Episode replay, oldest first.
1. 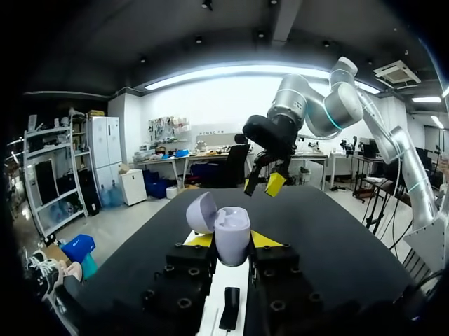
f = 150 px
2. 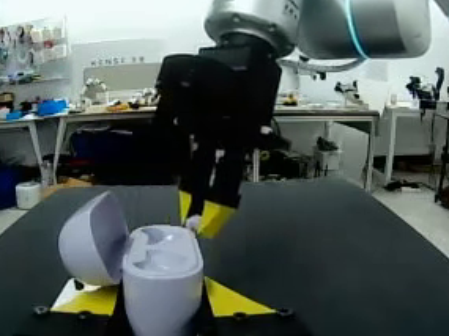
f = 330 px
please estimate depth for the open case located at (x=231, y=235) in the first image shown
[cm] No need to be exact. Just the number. 8
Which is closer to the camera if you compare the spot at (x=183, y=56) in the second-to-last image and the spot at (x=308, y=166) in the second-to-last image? spot at (x=183, y=56) in the second-to-last image
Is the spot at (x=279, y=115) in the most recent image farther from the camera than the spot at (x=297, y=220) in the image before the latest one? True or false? True.
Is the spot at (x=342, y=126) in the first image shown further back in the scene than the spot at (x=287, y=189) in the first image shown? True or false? False.
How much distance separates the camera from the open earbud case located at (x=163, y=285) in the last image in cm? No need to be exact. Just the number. 9
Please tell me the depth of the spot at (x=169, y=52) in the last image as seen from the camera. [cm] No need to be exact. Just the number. 297
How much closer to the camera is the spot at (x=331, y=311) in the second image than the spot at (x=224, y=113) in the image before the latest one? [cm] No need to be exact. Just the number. 267
